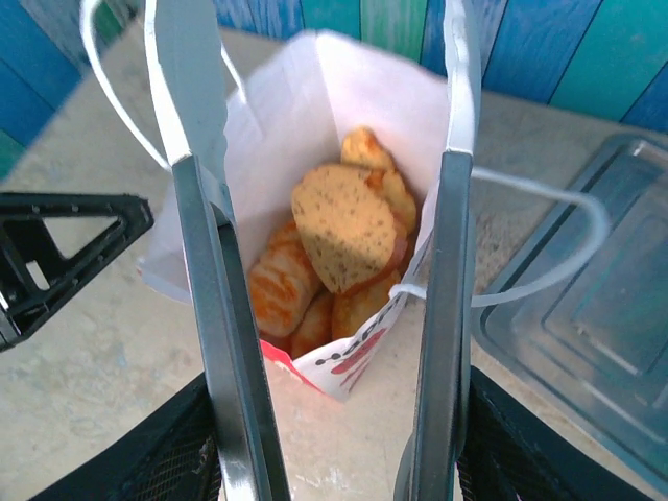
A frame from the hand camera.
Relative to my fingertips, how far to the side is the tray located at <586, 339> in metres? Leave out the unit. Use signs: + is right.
0.266
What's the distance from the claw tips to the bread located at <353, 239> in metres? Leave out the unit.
0.248
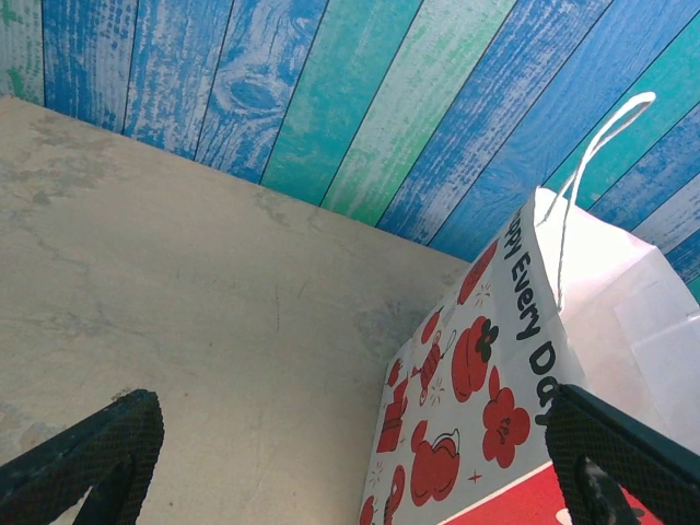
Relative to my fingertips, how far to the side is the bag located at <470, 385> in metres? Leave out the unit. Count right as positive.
0.074
